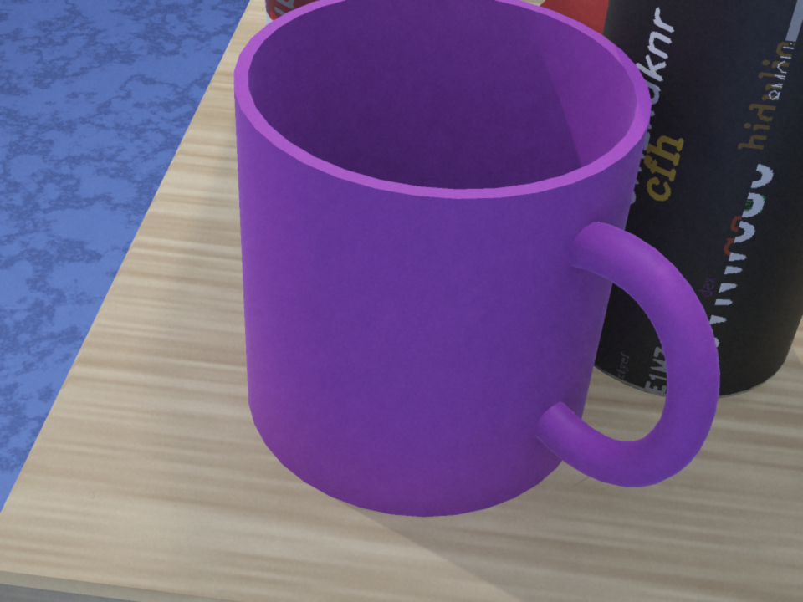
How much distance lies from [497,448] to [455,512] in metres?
0.022

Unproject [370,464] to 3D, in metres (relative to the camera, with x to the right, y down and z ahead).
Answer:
(-0.007, 0.037, 0.256)

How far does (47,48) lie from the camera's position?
2.248 metres

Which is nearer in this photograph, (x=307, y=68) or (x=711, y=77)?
(x=711, y=77)

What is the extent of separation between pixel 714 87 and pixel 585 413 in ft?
0.310

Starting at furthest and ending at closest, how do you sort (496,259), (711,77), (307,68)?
(307,68)
(711,77)
(496,259)

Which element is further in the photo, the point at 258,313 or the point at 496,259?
the point at 258,313

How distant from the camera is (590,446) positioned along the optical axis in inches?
9.83

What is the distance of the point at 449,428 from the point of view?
0.810 ft

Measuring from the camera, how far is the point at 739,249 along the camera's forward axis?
263mm

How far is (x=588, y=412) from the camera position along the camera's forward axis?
0.967 ft

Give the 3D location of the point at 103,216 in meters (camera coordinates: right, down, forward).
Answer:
(-0.483, -0.136, 1.839)

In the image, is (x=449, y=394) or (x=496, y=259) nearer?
(x=496, y=259)

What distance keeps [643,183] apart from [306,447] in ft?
0.325

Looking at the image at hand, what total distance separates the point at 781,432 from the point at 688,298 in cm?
9.8

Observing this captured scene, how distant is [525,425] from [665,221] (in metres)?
0.058

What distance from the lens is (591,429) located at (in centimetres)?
25.4

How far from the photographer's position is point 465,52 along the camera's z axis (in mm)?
281

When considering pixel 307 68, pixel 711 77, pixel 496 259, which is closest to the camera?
pixel 496 259

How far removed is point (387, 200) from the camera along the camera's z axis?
209 millimetres

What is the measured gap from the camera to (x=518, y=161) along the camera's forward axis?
11.55 inches

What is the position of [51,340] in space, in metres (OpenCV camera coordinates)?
(-0.497, 0.056, 1.611)

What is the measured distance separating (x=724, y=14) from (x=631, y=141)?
3.3cm
